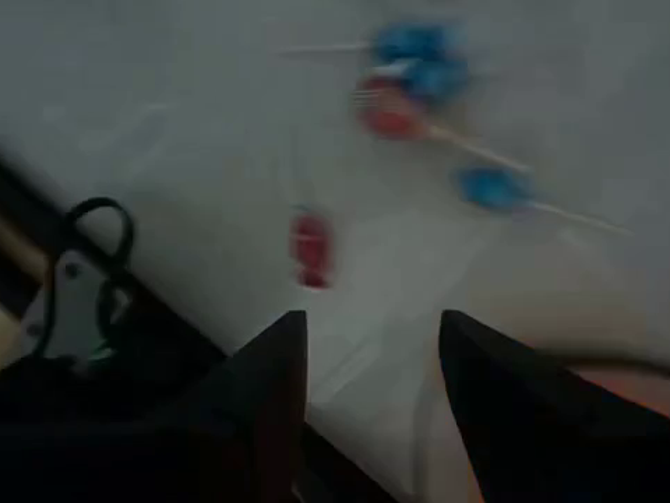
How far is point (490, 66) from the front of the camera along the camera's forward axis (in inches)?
8.78

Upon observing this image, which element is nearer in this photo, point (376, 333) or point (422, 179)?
point (422, 179)

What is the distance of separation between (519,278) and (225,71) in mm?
198

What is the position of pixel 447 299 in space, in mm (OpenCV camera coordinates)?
(64, 28, 258)

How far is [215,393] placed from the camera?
0.214ft

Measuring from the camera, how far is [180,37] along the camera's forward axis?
0.249m

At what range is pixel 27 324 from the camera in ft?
0.948

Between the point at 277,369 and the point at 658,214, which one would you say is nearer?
the point at 277,369

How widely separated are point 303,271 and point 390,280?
0.052 m

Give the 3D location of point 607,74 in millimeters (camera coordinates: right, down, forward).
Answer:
(130, -84, 214)

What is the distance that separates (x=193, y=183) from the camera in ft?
0.887

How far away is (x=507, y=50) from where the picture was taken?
0.220 m

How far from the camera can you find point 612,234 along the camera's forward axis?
0.232m

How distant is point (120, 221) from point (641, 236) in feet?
0.982

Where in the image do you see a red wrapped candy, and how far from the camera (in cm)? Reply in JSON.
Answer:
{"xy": [310, 250], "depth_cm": 26.7}

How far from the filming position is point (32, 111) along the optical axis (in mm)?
278

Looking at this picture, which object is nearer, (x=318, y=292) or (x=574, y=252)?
(x=574, y=252)

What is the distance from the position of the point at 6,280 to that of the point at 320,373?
216 mm
